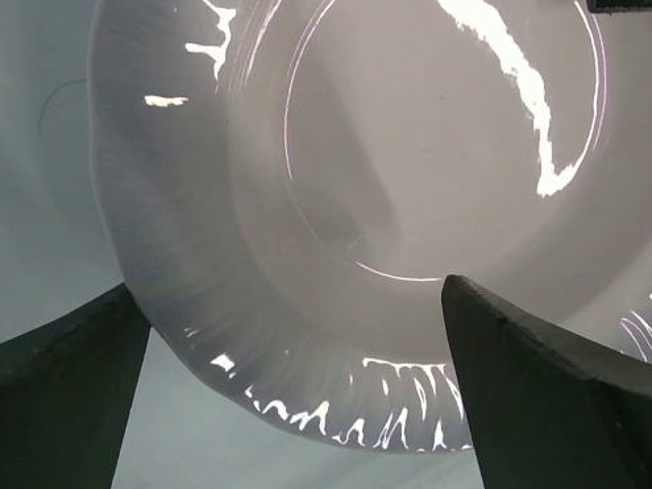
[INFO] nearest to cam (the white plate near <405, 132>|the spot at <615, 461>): the spot at <615, 461>
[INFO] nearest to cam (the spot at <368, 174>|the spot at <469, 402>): the spot at <469, 402>
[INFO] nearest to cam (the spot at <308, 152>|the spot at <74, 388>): the spot at <74, 388>
